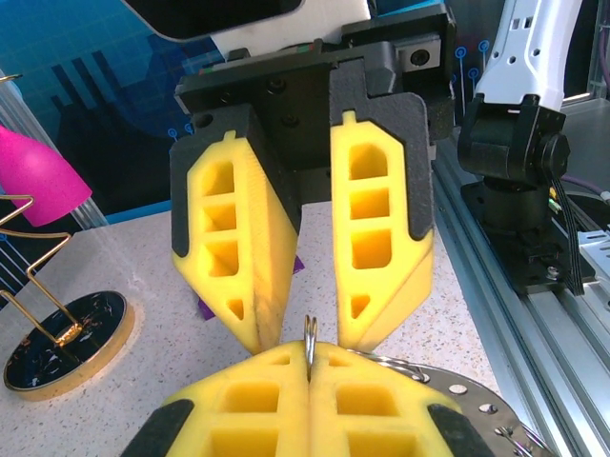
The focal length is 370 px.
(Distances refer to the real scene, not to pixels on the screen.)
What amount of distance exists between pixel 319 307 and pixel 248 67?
0.326 m

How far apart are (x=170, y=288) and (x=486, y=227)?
41.8 cm

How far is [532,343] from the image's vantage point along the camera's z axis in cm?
30.7

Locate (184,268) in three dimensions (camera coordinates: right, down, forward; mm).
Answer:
(-35, 11, 106)

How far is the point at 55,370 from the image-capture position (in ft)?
1.376

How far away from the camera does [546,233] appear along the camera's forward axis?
1.257ft

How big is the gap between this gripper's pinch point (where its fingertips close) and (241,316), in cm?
2.3

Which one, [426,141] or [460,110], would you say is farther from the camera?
[460,110]

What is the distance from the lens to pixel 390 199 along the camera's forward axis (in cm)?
9.5

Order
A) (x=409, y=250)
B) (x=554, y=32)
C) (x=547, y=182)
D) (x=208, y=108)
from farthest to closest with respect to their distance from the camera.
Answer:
(x=547, y=182), (x=554, y=32), (x=208, y=108), (x=409, y=250)

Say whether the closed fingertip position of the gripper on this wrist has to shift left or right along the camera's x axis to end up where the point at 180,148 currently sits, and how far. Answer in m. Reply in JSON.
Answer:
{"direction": "left", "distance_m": 0.040}

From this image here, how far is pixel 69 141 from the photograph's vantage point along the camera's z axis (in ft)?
2.432

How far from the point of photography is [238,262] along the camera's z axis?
0.112 metres

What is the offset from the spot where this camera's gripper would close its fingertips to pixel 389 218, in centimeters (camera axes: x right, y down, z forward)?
(2.0, -3.7, 0.1)

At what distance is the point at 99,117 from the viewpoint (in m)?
0.708

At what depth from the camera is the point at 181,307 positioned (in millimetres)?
480

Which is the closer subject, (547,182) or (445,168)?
(547,182)

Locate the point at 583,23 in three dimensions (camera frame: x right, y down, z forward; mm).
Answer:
(424, -311, 559)

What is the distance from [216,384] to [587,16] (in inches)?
29.22

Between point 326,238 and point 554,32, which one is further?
point 326,238

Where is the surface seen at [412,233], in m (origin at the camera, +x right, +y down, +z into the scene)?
(0.026, 0.001, 0.091)

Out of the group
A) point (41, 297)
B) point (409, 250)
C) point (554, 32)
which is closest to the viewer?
point (409, 250)

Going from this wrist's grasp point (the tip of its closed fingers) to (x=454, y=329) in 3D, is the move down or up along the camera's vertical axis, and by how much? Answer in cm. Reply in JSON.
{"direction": "down", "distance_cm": 5.9}

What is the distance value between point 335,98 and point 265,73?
2.5 centimetres

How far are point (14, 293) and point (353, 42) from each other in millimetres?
773

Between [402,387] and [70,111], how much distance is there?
0.830m

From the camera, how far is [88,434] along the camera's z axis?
360 millimetres
